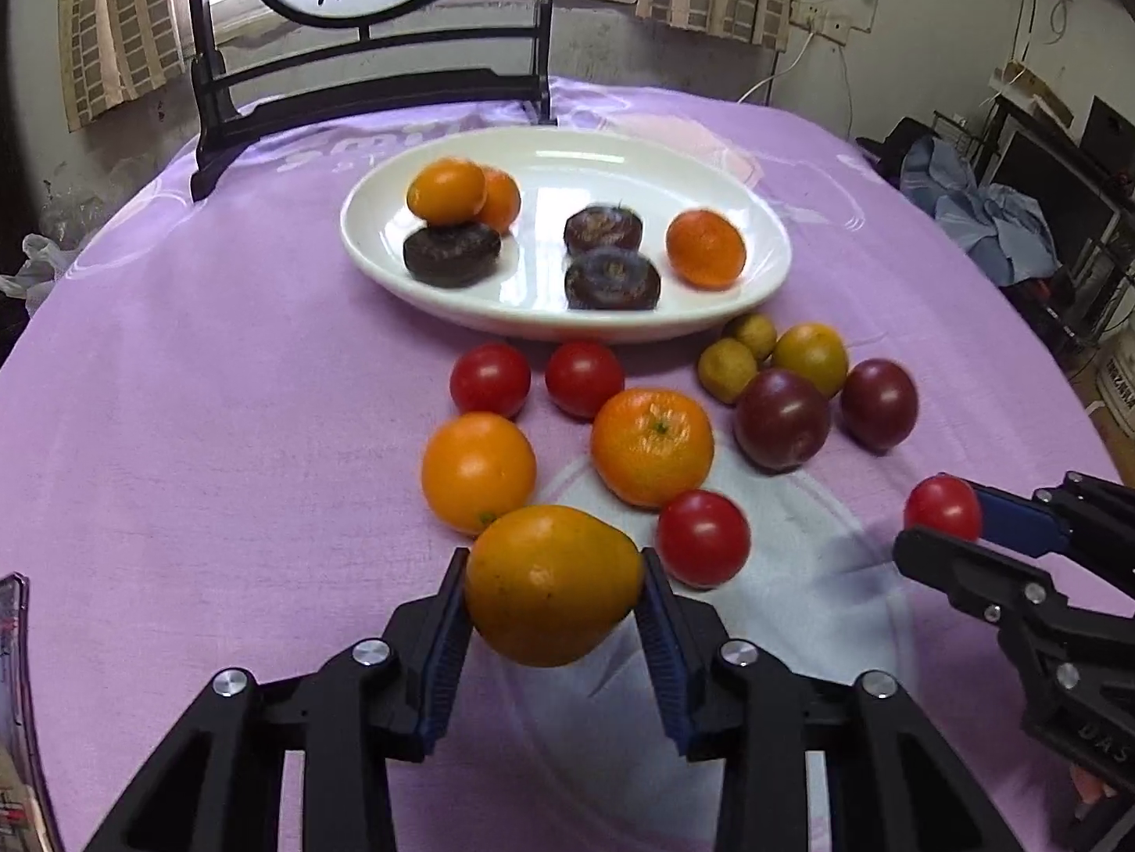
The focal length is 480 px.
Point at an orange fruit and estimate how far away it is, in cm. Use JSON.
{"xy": [649, 435], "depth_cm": 15.3}
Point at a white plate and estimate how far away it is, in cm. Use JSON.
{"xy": [562, 170], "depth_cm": 31.1}
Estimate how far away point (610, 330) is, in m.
0.17
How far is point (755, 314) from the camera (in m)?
0.20
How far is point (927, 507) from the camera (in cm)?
10.8
